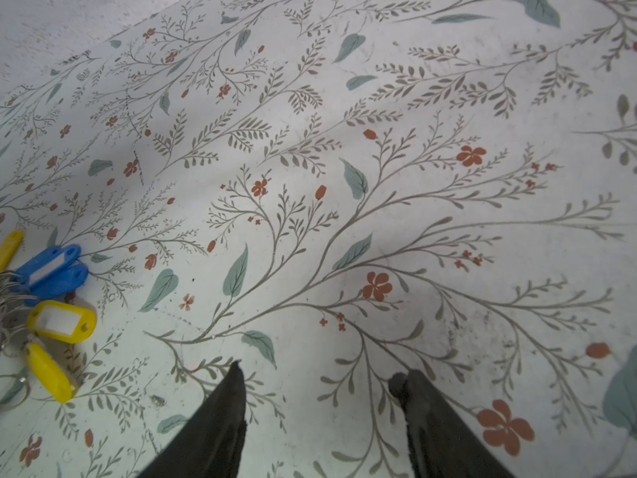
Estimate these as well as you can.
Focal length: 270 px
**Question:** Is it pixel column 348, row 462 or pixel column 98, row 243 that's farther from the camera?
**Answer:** Pixel column 98, row 243 is the farther one.

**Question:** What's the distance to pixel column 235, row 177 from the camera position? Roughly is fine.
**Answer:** Its depth is about 205 mm.

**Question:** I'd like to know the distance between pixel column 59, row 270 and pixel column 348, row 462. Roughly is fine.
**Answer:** I'd say 250 mm.

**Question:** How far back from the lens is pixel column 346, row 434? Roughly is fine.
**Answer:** It's 129 mm away.

